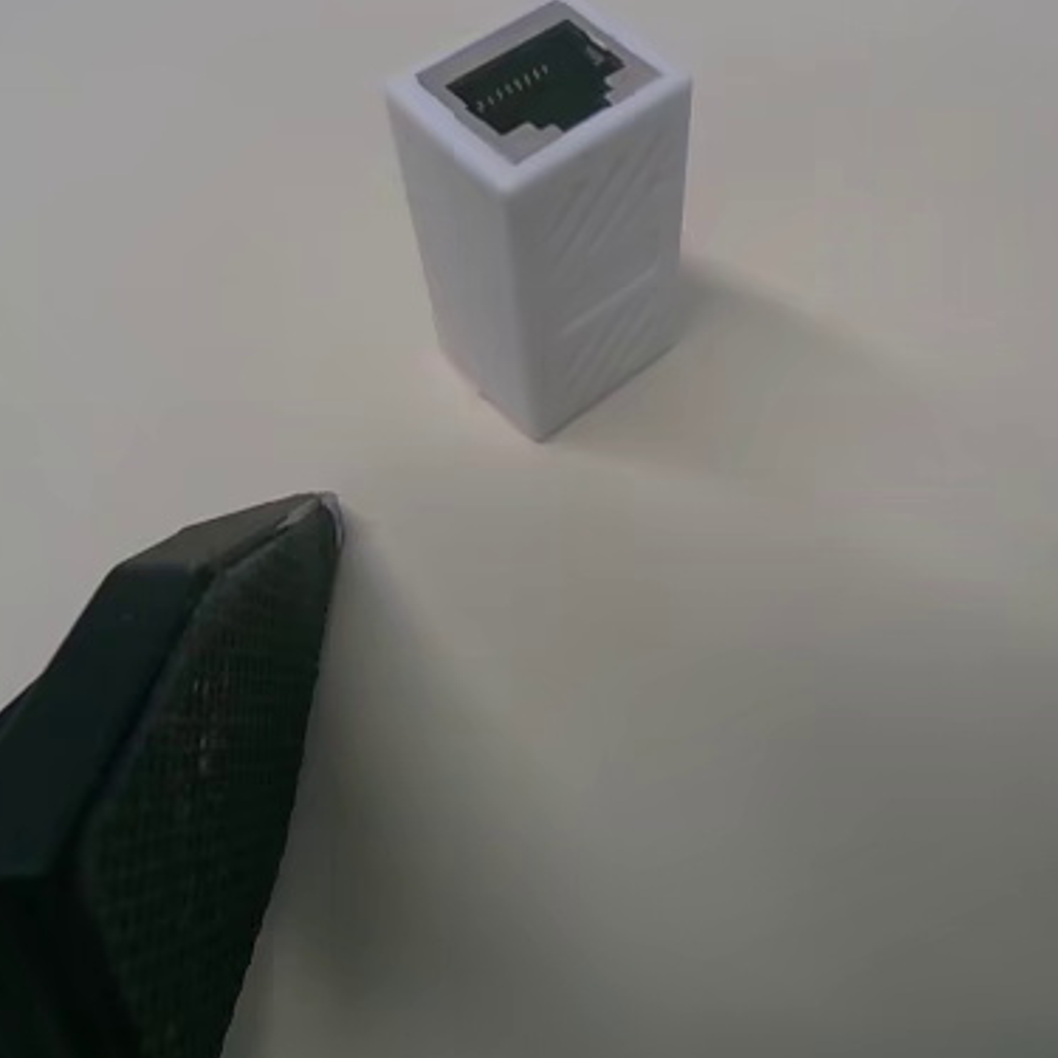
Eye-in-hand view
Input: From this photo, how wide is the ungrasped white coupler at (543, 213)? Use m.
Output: 0.024 meters
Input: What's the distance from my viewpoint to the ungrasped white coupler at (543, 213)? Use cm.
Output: 8.9 centimeters
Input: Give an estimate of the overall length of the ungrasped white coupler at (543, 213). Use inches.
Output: 1.4 inches
